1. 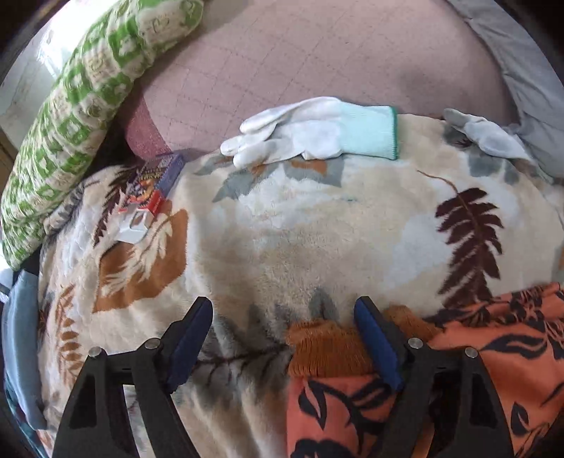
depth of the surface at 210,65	0.16 m
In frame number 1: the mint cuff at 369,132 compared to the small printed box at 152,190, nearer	The mint cuff
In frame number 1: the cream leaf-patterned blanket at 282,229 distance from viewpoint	0.16 m
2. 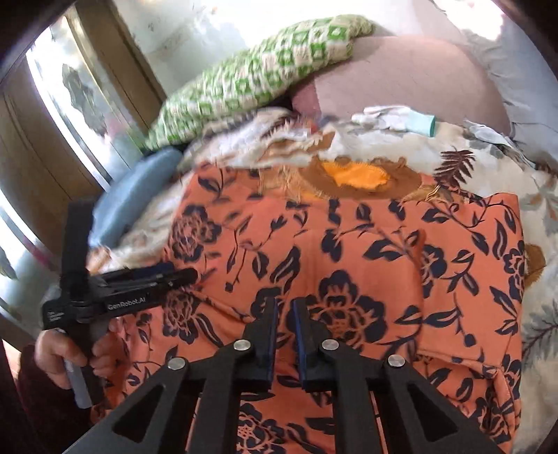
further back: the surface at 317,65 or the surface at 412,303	The surface at 317,65
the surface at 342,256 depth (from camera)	0.17 m
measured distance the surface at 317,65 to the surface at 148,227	0.49 m
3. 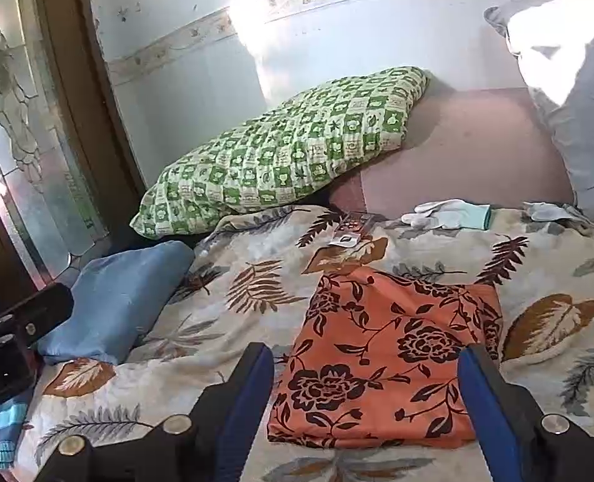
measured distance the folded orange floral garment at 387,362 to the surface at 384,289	0.14 m
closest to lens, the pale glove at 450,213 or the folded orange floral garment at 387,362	The folded orange floral garment
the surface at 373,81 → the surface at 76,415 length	0.89 m
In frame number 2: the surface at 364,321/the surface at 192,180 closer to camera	The surface at 364,321
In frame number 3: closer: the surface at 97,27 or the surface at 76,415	The surface at 76,415
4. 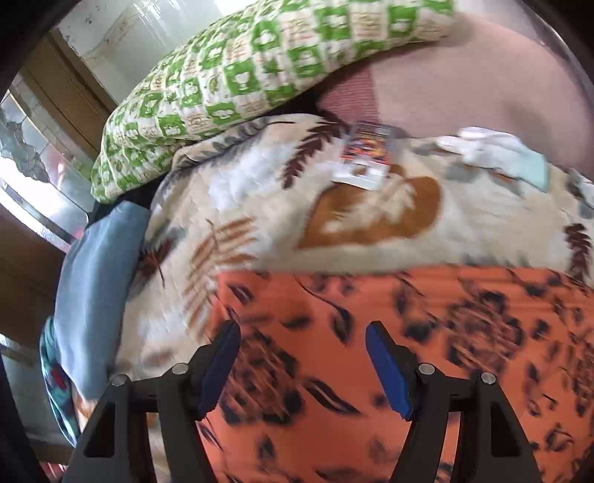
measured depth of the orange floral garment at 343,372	0.15 m
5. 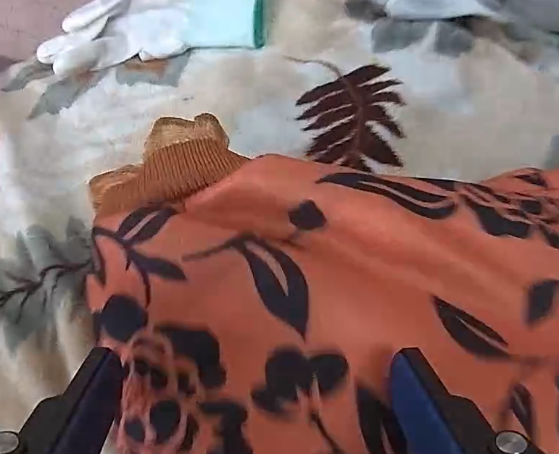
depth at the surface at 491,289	0.14 m
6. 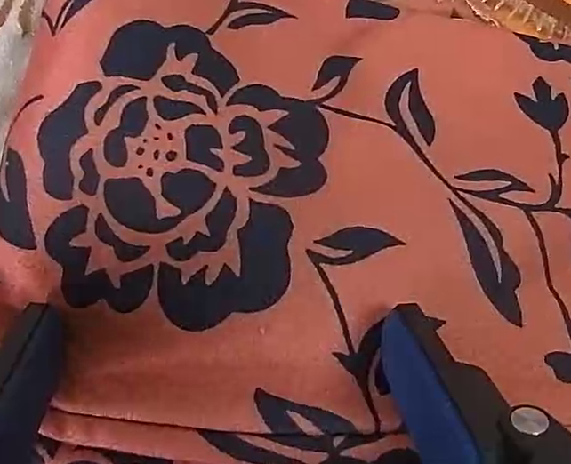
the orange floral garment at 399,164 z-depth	0.15 m
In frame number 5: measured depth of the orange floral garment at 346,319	0.13 m
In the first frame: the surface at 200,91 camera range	0.18 m
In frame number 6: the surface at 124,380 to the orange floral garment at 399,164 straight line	0.09 m
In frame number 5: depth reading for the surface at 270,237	0.15 m
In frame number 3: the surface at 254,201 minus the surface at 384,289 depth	0.31 m
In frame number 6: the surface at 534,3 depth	0.21 m
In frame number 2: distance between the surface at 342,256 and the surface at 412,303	0.07 m
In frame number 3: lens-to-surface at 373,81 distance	0.82 m
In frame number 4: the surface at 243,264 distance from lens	0.23 m
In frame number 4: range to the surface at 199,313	0.22 m
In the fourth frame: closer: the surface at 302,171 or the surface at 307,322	The surface at 307,322
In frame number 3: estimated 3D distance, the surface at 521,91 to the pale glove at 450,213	0.40 m
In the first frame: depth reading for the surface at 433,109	0.16 m
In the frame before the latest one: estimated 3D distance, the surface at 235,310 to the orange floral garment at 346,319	0.03 m
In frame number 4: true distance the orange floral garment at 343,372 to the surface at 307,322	0.05 m
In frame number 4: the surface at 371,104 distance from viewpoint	0.25 m
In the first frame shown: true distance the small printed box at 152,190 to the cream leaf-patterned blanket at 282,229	0.16 m
